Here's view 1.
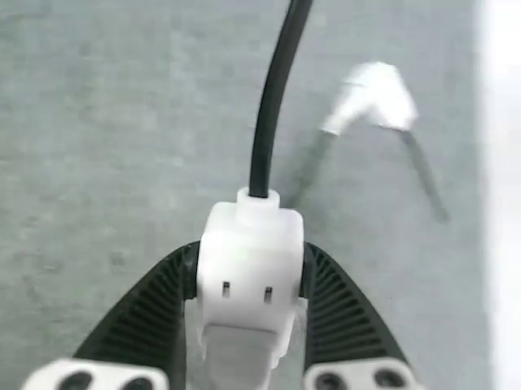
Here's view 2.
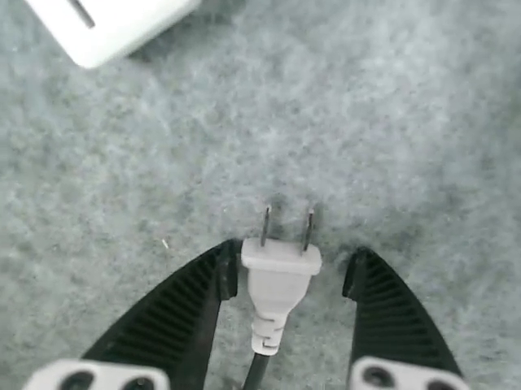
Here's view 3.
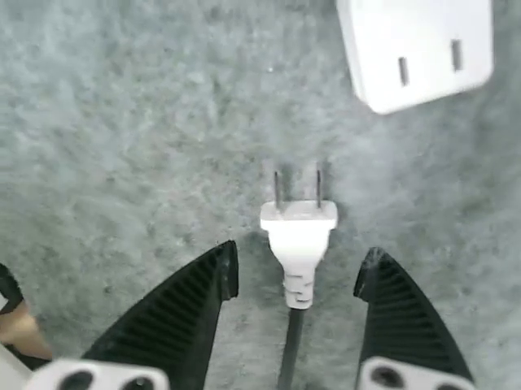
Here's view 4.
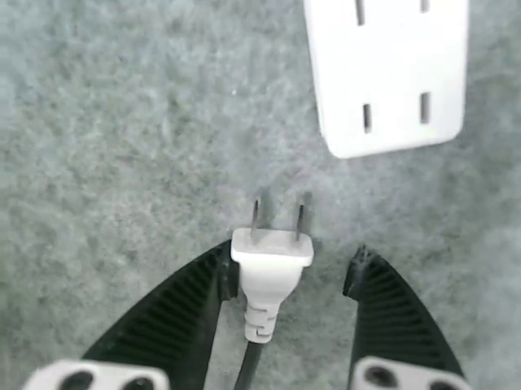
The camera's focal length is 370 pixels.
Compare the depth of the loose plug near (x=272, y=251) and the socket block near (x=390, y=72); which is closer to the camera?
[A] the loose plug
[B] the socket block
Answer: B
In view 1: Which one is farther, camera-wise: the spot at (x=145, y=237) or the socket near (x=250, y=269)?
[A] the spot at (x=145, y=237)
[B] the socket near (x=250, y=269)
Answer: A
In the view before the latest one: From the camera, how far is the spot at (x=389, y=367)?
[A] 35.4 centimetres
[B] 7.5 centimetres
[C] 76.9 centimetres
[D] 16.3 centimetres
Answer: B
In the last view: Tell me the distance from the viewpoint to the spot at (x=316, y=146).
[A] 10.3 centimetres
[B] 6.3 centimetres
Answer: A
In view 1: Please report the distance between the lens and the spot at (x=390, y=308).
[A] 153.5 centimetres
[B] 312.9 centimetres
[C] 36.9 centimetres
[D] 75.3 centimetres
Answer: C
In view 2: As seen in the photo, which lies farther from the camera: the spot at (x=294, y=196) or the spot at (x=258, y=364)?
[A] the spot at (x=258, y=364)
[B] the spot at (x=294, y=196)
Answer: A
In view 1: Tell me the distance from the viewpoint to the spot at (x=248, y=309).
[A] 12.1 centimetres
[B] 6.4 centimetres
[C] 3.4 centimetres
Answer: A
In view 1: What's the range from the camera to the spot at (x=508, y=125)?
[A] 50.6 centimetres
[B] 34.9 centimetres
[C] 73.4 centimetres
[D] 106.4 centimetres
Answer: B
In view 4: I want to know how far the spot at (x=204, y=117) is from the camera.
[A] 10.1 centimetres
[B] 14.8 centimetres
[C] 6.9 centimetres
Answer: A
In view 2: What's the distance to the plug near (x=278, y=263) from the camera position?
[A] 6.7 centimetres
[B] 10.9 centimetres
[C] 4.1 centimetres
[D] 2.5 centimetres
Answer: B
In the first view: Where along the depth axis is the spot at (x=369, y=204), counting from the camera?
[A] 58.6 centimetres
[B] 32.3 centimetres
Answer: B
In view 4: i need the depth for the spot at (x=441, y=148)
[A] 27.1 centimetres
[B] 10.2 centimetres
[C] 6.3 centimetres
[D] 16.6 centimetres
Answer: B
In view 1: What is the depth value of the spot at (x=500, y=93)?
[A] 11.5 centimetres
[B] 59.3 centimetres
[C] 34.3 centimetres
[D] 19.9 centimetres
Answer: C
